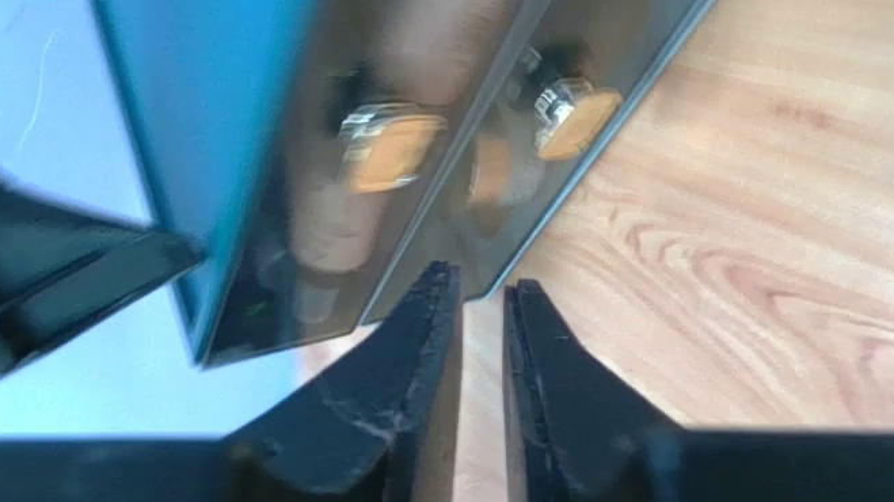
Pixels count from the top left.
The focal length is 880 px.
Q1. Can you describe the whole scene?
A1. Dark gripper jaws reach up from the bottom of a blurry, tilted view. Beyond them are dark, shiny panels with light edges and two round tan-faced knobs, next to a bright blue panel. A light wood-grain surface fills the right side, and a pale bluish-white area is on the left.

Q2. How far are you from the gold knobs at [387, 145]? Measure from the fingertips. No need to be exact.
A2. 146 mm

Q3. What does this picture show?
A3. It shows a gripper in front of glossy dark panels fitted with tan-and-silver knobs, beside a light wood-grain surface.

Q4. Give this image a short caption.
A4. Gripper near dark panels with knobs

